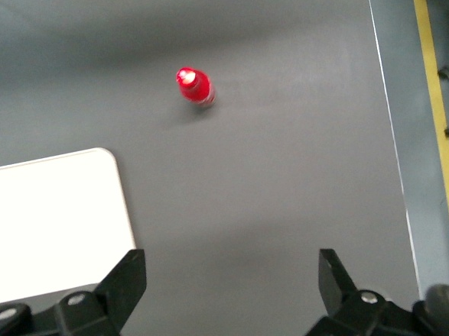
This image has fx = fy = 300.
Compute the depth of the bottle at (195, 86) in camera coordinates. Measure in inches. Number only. 16.7
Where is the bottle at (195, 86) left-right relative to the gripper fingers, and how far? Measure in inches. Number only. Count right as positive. -2.6
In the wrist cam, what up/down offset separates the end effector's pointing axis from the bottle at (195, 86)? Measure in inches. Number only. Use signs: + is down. -4.5
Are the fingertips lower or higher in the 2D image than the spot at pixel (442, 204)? lower
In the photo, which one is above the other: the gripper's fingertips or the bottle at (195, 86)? the bottle at (195, 86)
